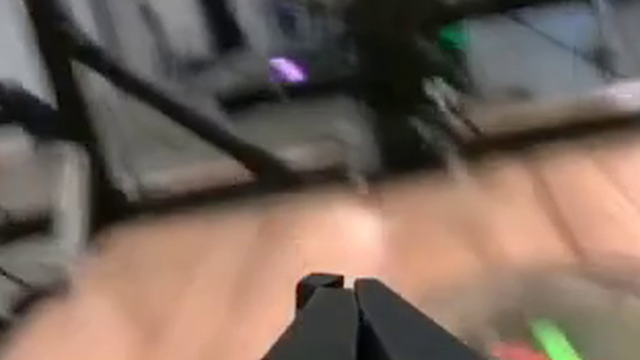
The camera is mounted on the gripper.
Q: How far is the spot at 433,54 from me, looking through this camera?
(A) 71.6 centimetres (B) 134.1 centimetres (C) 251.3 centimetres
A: A
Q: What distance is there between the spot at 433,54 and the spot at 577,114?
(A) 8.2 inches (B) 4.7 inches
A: A
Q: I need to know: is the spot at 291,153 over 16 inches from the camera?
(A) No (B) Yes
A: B
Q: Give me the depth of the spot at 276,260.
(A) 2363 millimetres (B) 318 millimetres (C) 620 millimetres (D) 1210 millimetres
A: C
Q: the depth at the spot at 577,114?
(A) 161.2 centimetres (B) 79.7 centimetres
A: B
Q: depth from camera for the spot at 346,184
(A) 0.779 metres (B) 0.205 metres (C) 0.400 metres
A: A
